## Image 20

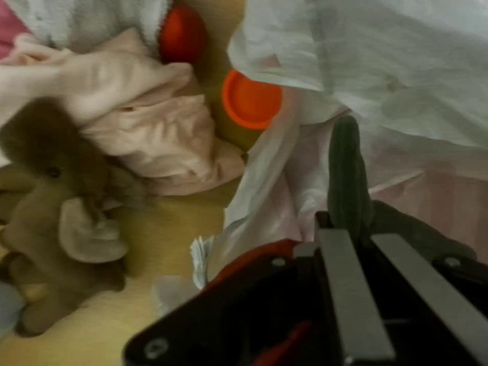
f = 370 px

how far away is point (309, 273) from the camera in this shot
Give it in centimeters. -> 12.0 cm
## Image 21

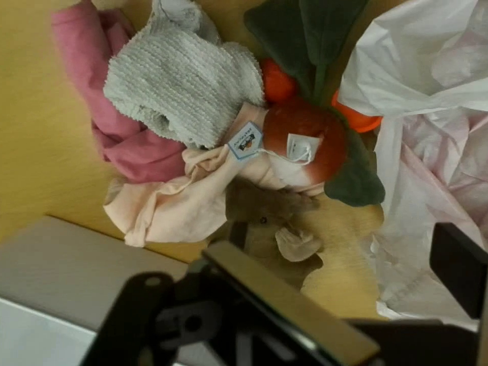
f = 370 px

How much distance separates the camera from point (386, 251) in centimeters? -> 43.3 cm
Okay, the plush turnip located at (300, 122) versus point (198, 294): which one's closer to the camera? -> point (198, 294)
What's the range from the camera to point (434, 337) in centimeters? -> 8.6 cm
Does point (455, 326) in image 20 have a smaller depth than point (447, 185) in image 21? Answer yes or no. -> yes
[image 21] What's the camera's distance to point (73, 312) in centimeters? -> 43.8 cm
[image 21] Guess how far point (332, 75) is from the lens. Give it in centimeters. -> 37.5 cm
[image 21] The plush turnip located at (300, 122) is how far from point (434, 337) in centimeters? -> 26.5 cm
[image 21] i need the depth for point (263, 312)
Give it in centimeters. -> 8.9 cm
